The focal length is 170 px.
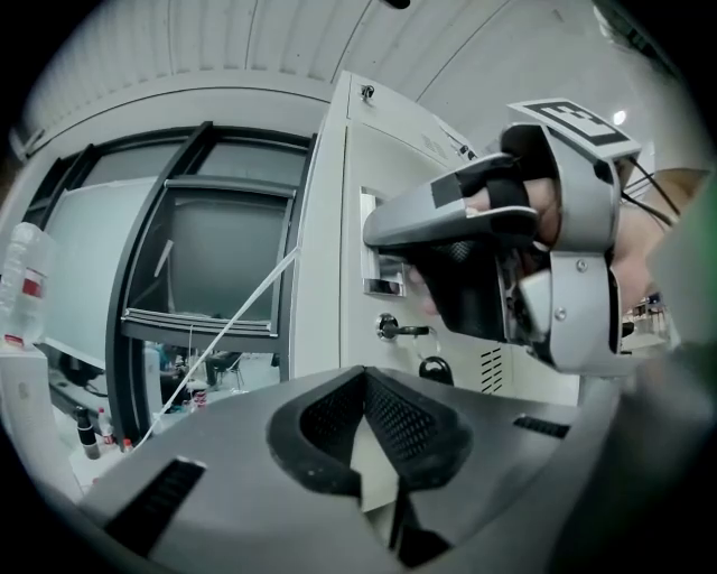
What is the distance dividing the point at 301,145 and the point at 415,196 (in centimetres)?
164.0

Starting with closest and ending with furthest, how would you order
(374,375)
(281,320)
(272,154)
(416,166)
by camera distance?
(374,375), (416,166), (281,320), (272,154)

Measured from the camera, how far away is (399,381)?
8.6 cm

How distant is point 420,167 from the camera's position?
0.232m

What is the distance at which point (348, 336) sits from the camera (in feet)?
0.385

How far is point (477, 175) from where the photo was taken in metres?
0.064

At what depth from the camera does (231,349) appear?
1.959 feet

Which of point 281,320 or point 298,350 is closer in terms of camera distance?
point 298,350

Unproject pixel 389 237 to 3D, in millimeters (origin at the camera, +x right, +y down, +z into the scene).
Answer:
(18, -31, 104)

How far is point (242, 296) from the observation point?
76.1 centimetres

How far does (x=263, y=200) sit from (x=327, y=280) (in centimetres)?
105.4

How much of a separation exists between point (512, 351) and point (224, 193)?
52.88 inches

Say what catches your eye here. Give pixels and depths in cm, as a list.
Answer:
- key lock [394,330]: 12.5 cm

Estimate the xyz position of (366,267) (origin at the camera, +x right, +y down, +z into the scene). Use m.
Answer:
(0.005, -0.015, 0.137)

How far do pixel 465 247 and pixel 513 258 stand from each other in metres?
0.033

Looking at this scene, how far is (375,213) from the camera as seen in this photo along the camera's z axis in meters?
0.112

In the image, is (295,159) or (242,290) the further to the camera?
(295,159)

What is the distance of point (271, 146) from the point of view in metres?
1.054
